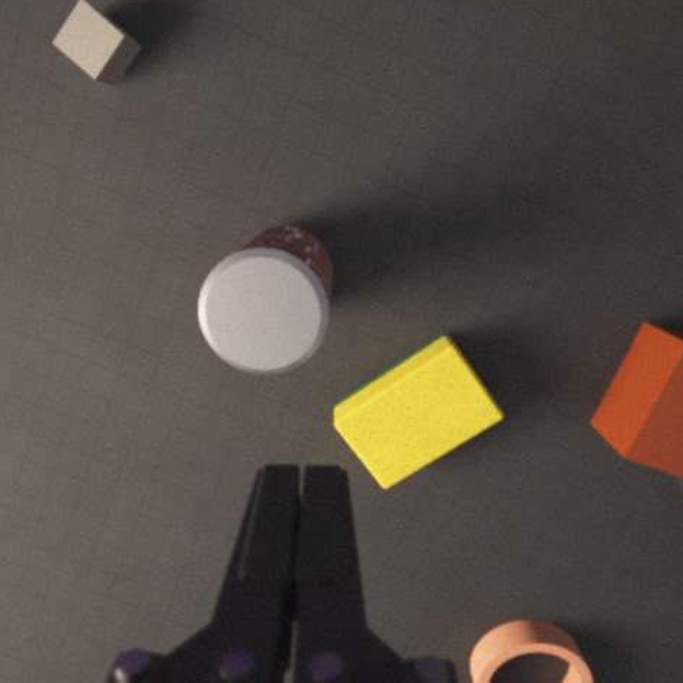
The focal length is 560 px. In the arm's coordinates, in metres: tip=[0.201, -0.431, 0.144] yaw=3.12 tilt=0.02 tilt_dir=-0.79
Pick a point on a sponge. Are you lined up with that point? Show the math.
Sponge: pixel (416, 411)
Going straight down, the gripper lands at: (322, 335)
Gap right in the picture ≈ 0.061 m
Gap up in the picture ≈ -0.080 m
Picture right, in the arm's axes = (cos(yaw), sin(yaw)) = (cos(3.12), sin(3.12)) = (-1.000, 0.022)
Picture up, in the arm's axes = (-sin(yaw), cos(yaw)) = (-0.022, -1.000)
Move = gap right · picture right + gap up · picture up = 0.061 · (-1.000, 0.022) + (-0.080) · (-0.022, -1.000) = (-0.059, 0.081) m
Target = tip + move = (0.201, -0.431) + (-0.059, 0.081) = (0.142, -0.350) m
Distance to move = √((-0.059)² + 0.081²) = 0.100 m
Lined up (within 0.02 m)? 0.100 ≥ 0.02, so no
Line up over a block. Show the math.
Block: pixel (667, 398)
Going straight down, the gripper lands at: (322, 335)
Gap right in the picture ≈ 0.215 m
Gap up in the picture ≈ -0.060 m
Picture right, in the arm's axes = (cos(yaw), sin(yaw)) = (cos(3.12), sin(3.12)) = (-1.000, 0.022)
Picture up, in the arm's axes = (-sin(yaw), cos(yaw)) = (-0.022, -1.000)
Move = gap right · picture right + gap up · picture up = 0.215 · (-1.000, 0.022) + (-0.060) · (-0.022, -1.000) = (-0.214, 0.065) m
Target = tip + move = (0.201, -0.431) + (-0.214, 0.065) = (-0.013, -0.366) m
Distance to move = √((-0.214)² + 0.065²) = 0.224 m
Lined up already (within 0.02 m)? 0.224 ≥ 0.02, so no
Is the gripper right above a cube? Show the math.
Cube: pixel (96, 44)
Going straight down, the gripper lands at: (322, 335)
Gap right in the picture ≈ -0.136 m
Gap up in the picture ≈ 0.153 m
Picture right, in the arm's axes = (cos(yaw), sin(yaw)) = (cos(3.12), sin(3.12)) = (-1.000, 0.022)
Picture up, in the arm's axes = (-sin(yaw), cos(yaw)) = (-0.022, -1.000)
Move = gap right · picture right + gap up · picture up = -0.136 · (-1.000, 0.022) + 0.153 · (-0.022, -1.000) = (0.133, -0.156) m
Target = tip + move = (0.201, -0.431) + (0.133, -0.156) = (0.334, -0.587) m
Distance to move = √(0.133² + (-0.156)²) = 0.205 m
Lined up (within 0.02 m)? 0.205 ≥ 0.02, so no
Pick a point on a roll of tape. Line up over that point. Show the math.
Roll of tape: pixel (522, 641)
Going straight down, the gripper lands at: (322, 335)
Gap right in the picture ≈ 0.156 m
Gap up in the picture ≈ -0.285 m
Picture right, in the arm's axes = (cos(yaw), sin(yaw)) = (cos(3.12), sin(3.12)) = (-1.000, 0.022)
Picture up, in the arm's axes = (-sin(yaw), cos(yaw)) = (-0.022, -1.000)
Move = gap right · picture right + gap up · picture up = 0.156 · (-1.000, 0.022) + (-0.285) · (-0.022, -1.000) = (-0.150, 0.288) m
Target = tip + move = (0.201, -0.431) + (-0.150, 0.288) = (0.051, -0.143) m
Distance to move = √((-0.150)² + 0.288²) = 0.325 m
Lined up already (within 0.02 m)? 0.325 ≥ 0.02, so no
